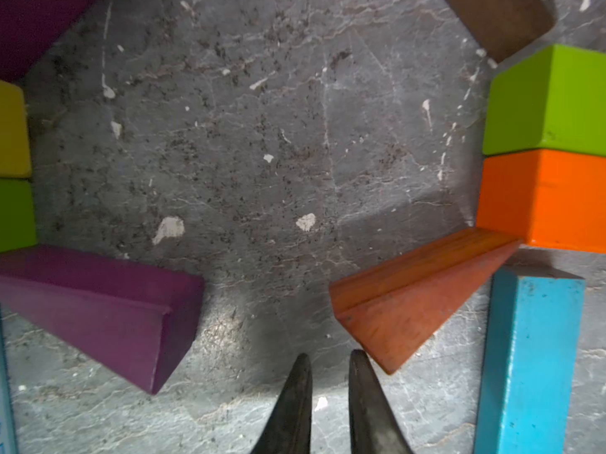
[request] Left/right offset of the orange brick at pixel [563, 199] with respect to the end effector?
[reply] right by 7.5 cm
[request] How far forward must the end effector still travel before its fingertips draw level with the pale blue bar at pixel [538, 295]?
[reply] 2.1 cm
[request] Where does the pale blue bar at pixel [538, 295] sit, left or right, with respect to the gripper?
[reply] right
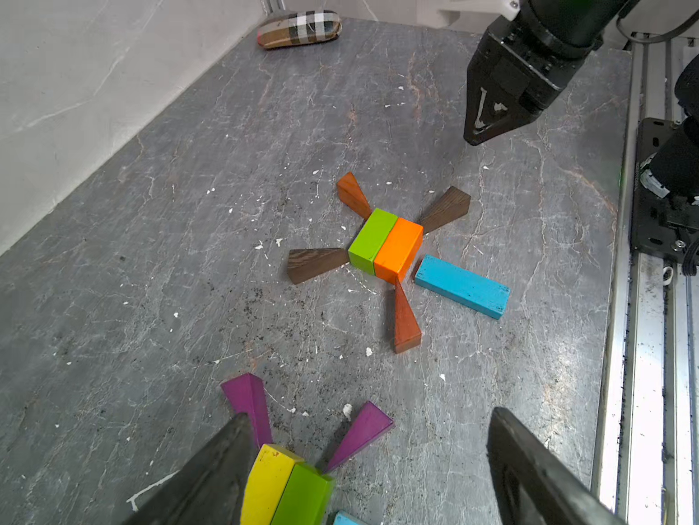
[request] Left/right offset of the yellow brick at pixel [276, 460] with respect to the end effector?
[reply] left by 7.2 cm
[request] How far forward must the end effector still travel before its fingertips draw level with the yellow brick at pixel [276, 460]?
[reply] 7.9 cm
[request] Where does the orange brick at pixel [396, 255] sit, left or right, with respect to the gripper?
[reply] right
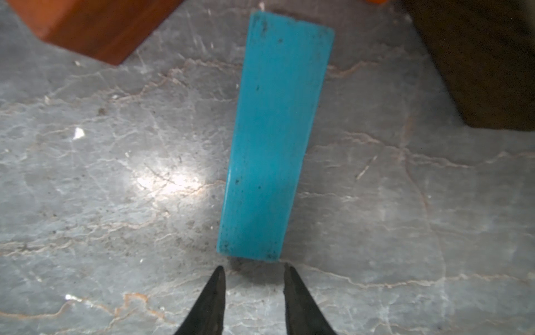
[request] Left/right offset of the teal bar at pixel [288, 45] with respect to the end effector?
[reply] right by 1.0 cm
[request] How far forward must the end effector still travel before its fingertips draw level with the teal bar?
[reply] 1.2 cm
